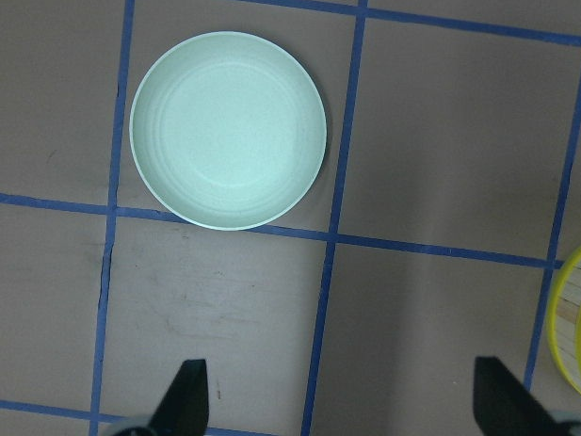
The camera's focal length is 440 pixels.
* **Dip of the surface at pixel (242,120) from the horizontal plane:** 0 degrees
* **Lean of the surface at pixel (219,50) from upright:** 45 degrees
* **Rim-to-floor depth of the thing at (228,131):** 2.2 centimetres
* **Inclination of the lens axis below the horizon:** 83 degrees
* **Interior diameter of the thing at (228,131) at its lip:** 19.1 centimetres
